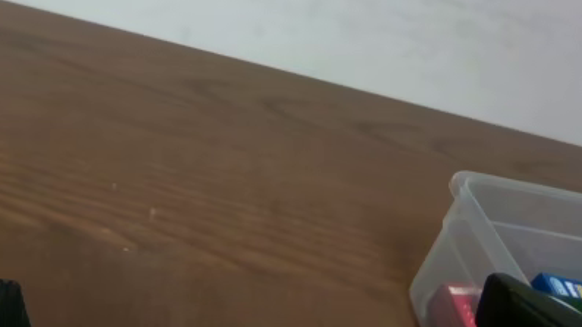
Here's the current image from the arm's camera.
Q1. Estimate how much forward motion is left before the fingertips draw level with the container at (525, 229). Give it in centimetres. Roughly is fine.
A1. 19

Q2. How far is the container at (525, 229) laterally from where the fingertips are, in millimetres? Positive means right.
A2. +196

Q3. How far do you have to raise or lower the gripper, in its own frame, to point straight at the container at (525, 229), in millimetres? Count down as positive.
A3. +131

